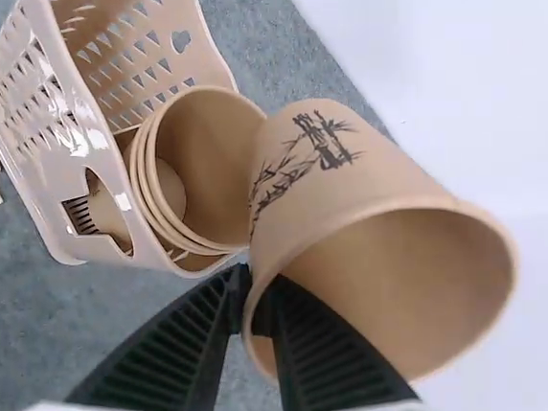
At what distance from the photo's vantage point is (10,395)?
0.294 meters

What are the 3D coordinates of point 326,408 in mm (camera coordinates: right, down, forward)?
(10, 39, 82)

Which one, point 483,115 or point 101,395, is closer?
point 101,395

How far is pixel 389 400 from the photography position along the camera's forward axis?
8.3 centimetres

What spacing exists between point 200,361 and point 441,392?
1.699 feet

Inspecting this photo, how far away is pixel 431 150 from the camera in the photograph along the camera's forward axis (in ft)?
1.835

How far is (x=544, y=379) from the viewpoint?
17.83 inches

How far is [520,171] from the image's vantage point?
1.704 ft

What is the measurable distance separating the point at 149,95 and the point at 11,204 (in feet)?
0.407

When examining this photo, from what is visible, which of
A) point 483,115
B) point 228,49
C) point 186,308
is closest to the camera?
point 186,308

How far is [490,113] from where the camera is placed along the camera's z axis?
471 mm

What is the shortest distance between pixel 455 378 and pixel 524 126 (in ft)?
0.994

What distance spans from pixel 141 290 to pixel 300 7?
1.101 feet

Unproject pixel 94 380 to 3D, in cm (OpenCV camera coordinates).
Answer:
(-3.5, 3.4, 8.4)

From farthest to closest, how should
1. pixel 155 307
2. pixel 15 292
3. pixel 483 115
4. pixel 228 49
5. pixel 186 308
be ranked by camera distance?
1. pixel 483 115
2. pixel 228 49
3. pixel 155 307
4. pixel 15 292
5. pixel 186 308

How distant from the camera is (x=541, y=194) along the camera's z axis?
536 millimetres

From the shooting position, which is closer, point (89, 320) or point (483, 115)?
point (89, 320)

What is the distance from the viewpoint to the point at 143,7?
232 millimetres

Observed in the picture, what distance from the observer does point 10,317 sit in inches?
11.69

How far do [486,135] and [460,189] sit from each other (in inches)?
4.53

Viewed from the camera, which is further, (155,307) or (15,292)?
(155,307)

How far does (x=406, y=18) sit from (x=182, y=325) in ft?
1.361

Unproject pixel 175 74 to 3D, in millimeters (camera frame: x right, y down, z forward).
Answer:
(-57, -76, 252)
